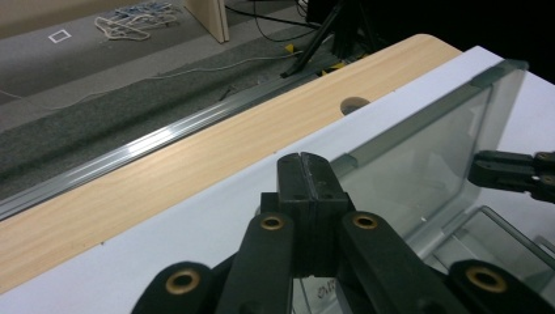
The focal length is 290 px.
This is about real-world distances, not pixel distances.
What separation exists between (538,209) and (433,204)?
150mm

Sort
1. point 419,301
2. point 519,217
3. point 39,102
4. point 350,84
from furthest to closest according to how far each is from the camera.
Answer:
point 39,102 → point 350,84 → point 519,217 → point 419,301

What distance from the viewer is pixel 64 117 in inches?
51.60

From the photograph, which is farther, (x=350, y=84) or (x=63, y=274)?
(x=350, y=84)

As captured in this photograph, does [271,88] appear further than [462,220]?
Yes

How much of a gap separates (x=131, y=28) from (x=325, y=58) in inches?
46.92

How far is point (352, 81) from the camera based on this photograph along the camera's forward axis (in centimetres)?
44.5

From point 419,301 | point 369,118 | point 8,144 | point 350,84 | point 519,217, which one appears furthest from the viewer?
point 8,144

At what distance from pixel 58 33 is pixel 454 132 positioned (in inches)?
87.88

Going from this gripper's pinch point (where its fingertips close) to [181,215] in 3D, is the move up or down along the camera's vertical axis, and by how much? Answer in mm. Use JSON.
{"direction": "down", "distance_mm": 52}

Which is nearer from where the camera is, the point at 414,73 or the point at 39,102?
the point at 414,73

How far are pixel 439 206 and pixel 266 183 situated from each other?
16.7 cm

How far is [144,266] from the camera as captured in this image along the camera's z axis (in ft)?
0.852

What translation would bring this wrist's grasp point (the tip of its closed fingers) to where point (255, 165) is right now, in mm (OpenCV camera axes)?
(-34, 2, 212)

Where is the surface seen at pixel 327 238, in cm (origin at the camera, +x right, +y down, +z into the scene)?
(1.4, 2.3, 8.1)

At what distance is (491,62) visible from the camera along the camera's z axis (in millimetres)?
429

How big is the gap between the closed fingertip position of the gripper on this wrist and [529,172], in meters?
0.210

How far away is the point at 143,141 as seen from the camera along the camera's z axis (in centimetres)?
116.2

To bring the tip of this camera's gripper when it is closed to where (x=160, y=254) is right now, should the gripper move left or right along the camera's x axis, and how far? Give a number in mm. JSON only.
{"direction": "left", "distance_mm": 120}

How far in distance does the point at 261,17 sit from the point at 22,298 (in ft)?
6.169

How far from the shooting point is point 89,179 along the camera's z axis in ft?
3.436

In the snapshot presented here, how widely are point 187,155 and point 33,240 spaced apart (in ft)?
0.593

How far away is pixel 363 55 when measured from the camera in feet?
4.753

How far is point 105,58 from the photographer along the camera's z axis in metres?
1.574

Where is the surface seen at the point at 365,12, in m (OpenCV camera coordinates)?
(0.375, -0.617, 1.201)

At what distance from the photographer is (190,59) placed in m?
1.563

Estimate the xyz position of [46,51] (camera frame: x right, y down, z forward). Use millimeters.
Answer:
(-1320, -604, 1609)
